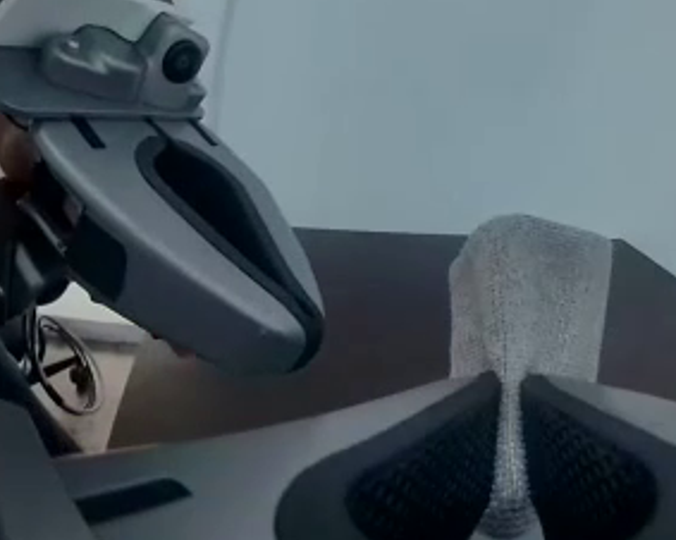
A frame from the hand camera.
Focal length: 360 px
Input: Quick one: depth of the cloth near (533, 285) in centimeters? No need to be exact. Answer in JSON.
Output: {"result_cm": 11}
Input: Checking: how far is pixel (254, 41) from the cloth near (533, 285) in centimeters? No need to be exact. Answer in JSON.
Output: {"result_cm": 105}
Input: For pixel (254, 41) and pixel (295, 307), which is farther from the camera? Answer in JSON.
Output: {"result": "pixel (254, 41)"}
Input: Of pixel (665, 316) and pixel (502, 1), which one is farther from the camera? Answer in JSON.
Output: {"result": "pixel (502, 1)"}
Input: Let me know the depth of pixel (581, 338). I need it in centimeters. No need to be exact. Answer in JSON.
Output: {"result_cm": 11}
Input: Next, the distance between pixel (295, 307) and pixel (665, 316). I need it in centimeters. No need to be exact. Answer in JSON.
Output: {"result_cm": 55}
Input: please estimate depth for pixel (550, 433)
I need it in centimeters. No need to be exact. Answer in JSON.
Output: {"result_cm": 8}
